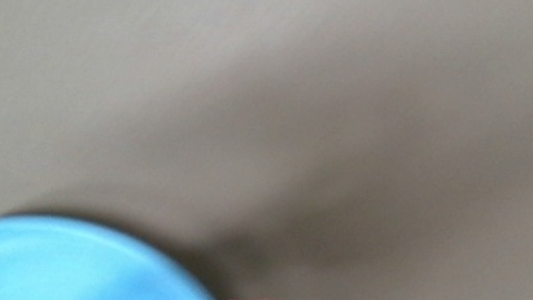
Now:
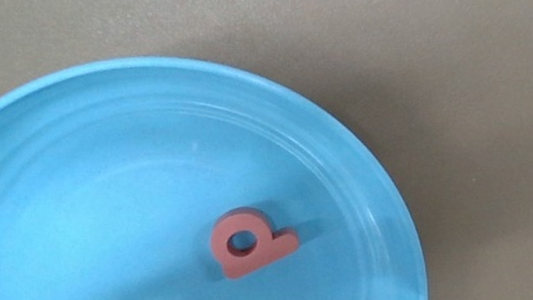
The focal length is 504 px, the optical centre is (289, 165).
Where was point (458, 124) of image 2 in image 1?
[274, 237]
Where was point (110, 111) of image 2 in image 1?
out of view
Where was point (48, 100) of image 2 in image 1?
out of view
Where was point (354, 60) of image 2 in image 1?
[183, 195]
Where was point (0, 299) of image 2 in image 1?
out of view
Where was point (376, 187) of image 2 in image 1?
[197, 297]
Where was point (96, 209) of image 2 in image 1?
out of view
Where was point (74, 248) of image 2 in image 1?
out of view
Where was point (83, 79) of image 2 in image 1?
out of view
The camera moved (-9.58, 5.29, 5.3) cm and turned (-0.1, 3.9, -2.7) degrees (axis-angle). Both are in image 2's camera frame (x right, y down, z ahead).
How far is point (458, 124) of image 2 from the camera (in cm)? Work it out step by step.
Match in image 1: (274, 237)
Lens distortion: small
With the camera's turn undone = (274, 237) rotated by (0.1, -3.9, 2.7) degrees = (236, 235)
Shift in x = 236 − 458 = -222 px
Pixels from centre = 236 − 289 = -53 px
Depth = (focal length × move right − pixels from centre × move ahead) / shift = (504 × (-9.58) − (-53) × 5.3) / (-222) = (-4828.32 − (-280.9)) / (-222) = -4547.42 / (-222) = 20.5 cm
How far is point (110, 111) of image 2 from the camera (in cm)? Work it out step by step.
Match in image 1: out of view, so can't triangulate
Depth ≈ 18.3 cm
